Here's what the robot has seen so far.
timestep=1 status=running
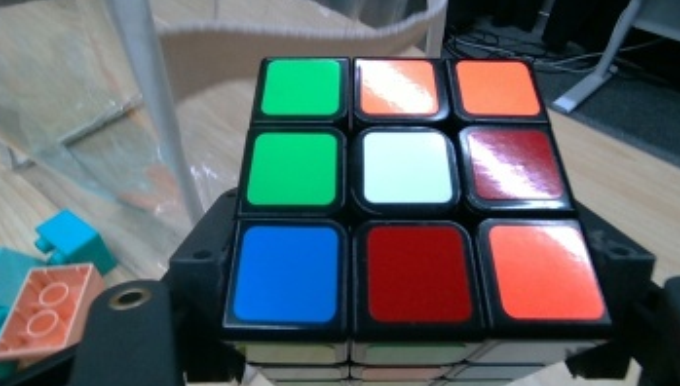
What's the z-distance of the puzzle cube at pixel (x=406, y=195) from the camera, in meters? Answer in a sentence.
The puzzle cube at pixel (x=406, y=195) sits about 0.072 metres away.
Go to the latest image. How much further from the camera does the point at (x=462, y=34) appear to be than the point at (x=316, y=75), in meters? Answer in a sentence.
The point at (x=462, y=34) is farther by 1.814 metres.
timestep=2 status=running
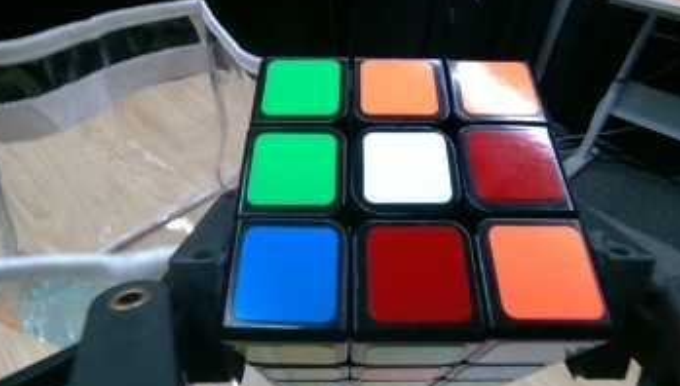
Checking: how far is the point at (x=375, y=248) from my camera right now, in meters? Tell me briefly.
0.068 metres or so.
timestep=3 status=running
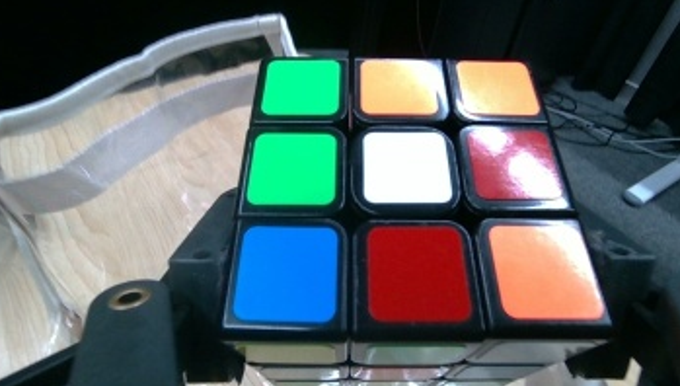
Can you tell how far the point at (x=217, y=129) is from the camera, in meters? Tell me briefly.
Roughly 0.500 metres.
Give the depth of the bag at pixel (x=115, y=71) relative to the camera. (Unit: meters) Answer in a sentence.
The bag at pixel (x=115, y=71) sits about 0.202 metres away.
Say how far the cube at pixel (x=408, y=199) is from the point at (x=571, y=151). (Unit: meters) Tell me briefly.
approx 1.739 metres
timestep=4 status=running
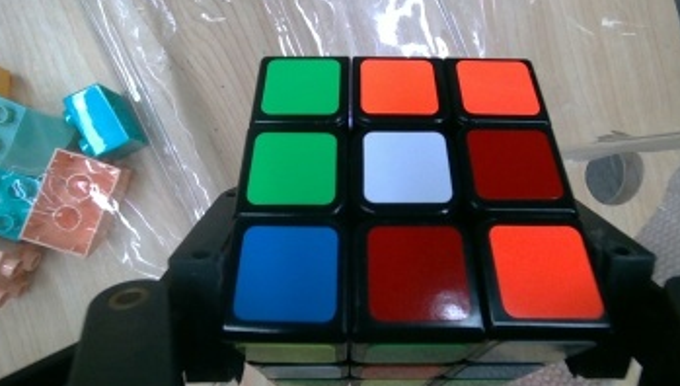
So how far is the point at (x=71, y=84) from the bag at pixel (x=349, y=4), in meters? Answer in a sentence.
It comes to 0.163 metres.
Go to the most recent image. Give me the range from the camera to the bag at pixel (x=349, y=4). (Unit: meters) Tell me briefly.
Roughly 0.253 metres.
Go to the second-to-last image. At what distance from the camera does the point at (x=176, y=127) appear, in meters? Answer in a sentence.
It's 0.268 metres away.
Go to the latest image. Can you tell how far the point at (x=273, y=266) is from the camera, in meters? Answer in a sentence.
It's roughly 0.067 metres from the lens.
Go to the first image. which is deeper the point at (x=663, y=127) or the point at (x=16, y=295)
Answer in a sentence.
The point at (x=663, y=127) sits farther back.
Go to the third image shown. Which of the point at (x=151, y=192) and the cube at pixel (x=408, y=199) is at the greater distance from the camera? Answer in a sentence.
The point at (x=151, y=192) is more distant.
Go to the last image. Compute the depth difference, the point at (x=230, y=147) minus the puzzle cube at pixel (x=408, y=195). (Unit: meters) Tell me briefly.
By about 0.174 metres.
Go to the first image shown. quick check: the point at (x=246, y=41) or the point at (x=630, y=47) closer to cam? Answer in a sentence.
That's the point at (x=246, y=41).
